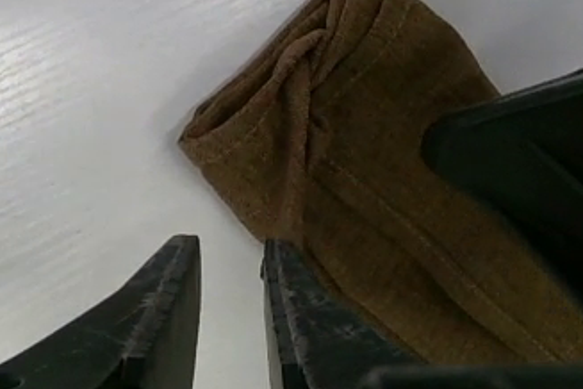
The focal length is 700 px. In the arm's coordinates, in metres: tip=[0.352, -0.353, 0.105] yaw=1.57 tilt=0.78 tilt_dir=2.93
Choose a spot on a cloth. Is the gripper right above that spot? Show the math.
Cloth: at (307, 145)
Going straight down, the gripper lands at: (189, 189)
Gap right in the picture ≈ 0.033 m
Gap up in the picture ≈ 0.017 m
Picture right, in the arm's axes = (cos(yaw), sin(yaw)) = (cos(1.57), sin(1.57)) = (0.001, 1.000)
Picture up, in the arm's axes = (-sin(yaw), cos(yaw)) = (-1.000, 0.001)
Move = gap right * picture right + gap up * picture up = 0.033 * (0.001, 1.000) + 0.017 * (-1.000, 0.001) = (-0.017, 0.033) m
New position = tip + move = (0.352, -0.353) + (-0.017, 0.033) = (0.335, -0.320) m
Distance to move = sqrt((-0.017)^2 + 0.033^2) = 0.037 m
Lined up (within 0.02 m)? 0.037 >= 0.02, so no
